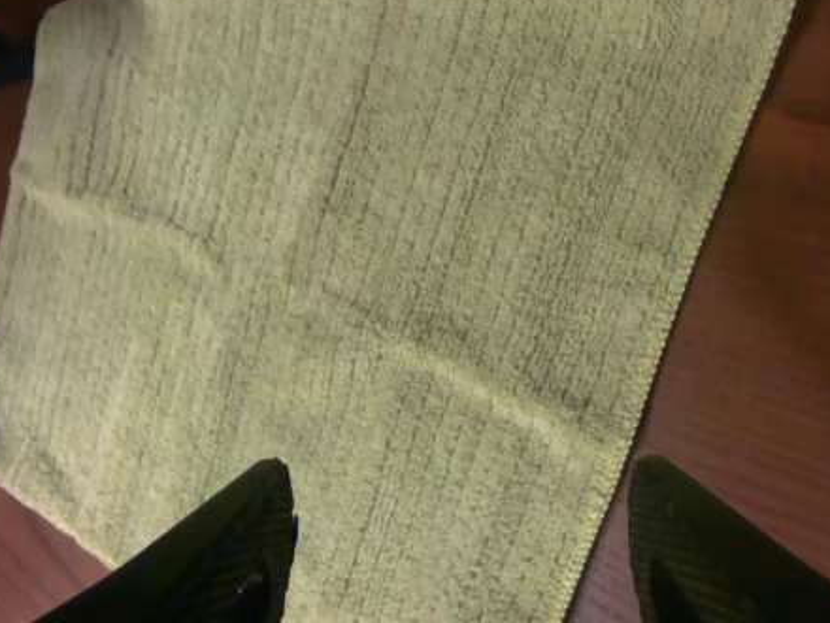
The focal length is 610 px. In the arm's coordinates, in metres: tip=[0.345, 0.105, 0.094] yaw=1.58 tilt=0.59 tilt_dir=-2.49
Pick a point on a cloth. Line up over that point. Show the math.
Cloth: pixel (376, 153)
Going straight down, the gripper lands at: (578, 403)
Offset right in the picture ≈ -0.072 m
Offset up in the picture ≈ 0.084 m
Picture right, in the arm's axes = (cos(yaw), sin(yaw)) = (cos(1.58), sin(1.58)) = (-0.009, 1.000)
Picture up, in the arm's axes = (-sin(yaw), cos(yaw)) = (-1.000, -0.009)
Move = offset right × picture right + offset up × picture up = -0.072 × (-0.009, 1.000) + 0.084 × (-1.000, -0.009) = (-0.083, -0.073) m
Target = tip + move = (0.345, 0.105) + (-0.083, -0.073) = (0.262, 0.032) m
Length of the move = √((-0.083)² + (-0.073)²) = 0.111 m
Lined up before moving (within 0.02 m)? 0.111 ≥ 0.02, so no
